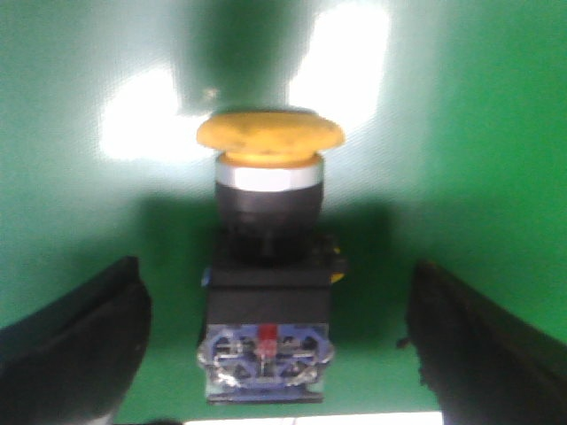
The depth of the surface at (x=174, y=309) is fourteen centimetres.
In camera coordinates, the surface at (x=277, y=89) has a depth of twelve centimetres.
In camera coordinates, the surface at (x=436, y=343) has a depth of ten centimetres.
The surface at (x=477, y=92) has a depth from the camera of thirteen centimetres.
